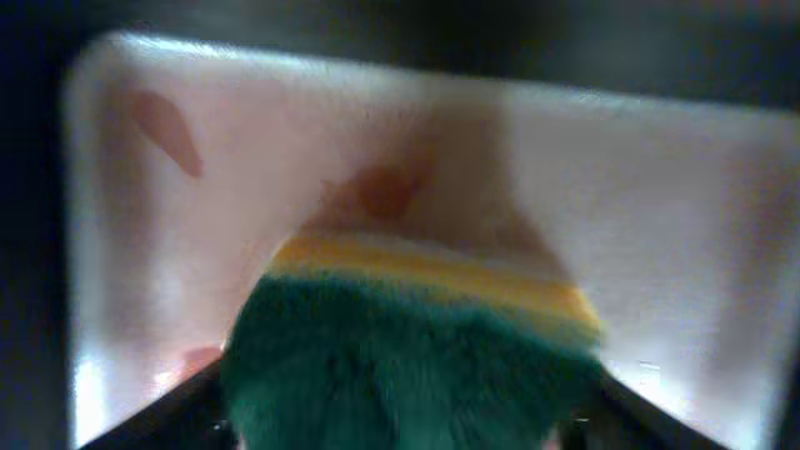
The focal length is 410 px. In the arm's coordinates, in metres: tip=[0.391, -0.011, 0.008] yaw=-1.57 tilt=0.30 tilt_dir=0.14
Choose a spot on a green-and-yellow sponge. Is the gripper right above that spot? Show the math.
Green-and-yellow sponge: at (406, 348)
Where the gripper would land: (397, 369)
Offset right in the image: about 0.002 m
Offset up in the image: about 0.017 m
Image right, in the arm's axes = (cos(yaw), sin(yaw)) = (cos(-1.57), sin(-1.57)) = (0.001, -1.000)
Image up, in the arm's axes = (-sin(yaw), cos(yaw)) = (1.000, 0.001)
Move = offset right * image right + offset up * image up = 0.002 * (0.001, -1.000) + 0.017 * (1.000, 0.001) = (0.017, -0.002) m
New position = tip + move = (0.391, -0.011) + (0.017, -0.002) = (0.408, -0.013) m
Distance to move = sqrt(0.017^2 + (-0.002)^2) = 0.017 m
Lined up (within 0.02 m)? 0.017 < 0.02, so yes
